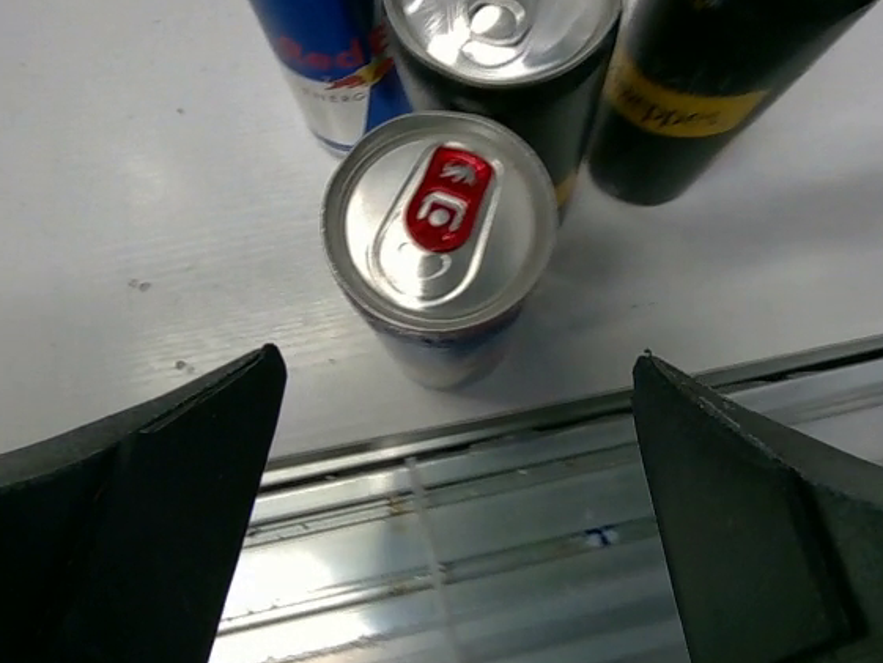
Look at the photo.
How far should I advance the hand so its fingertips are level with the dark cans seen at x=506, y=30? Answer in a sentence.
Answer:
The dark cans seen at x=506, y=30 are 0.046 metres ahead.
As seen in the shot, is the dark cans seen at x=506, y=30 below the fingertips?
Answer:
No.
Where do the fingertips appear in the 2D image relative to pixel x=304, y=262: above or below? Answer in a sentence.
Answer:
In the 2D image, the fingertips are below pixel x=304, y=262.
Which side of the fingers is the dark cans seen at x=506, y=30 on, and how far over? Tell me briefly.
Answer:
Roughly 0.011 metres to the right.
